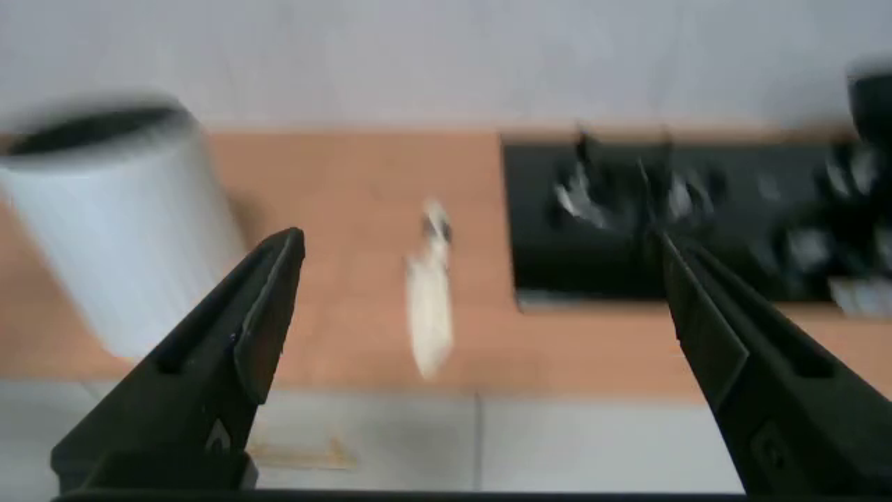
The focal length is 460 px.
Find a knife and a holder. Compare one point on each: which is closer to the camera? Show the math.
Knife: pixel (428, 301), depth ≈ 48.3 cm
Holder: pixel (120, 222), depth ≈ 34.6 cm
Comparison: 34.6 < 48.3
Answer: holder
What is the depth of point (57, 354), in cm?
45.7
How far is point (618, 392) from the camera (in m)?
0.411
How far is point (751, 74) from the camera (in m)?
0.798
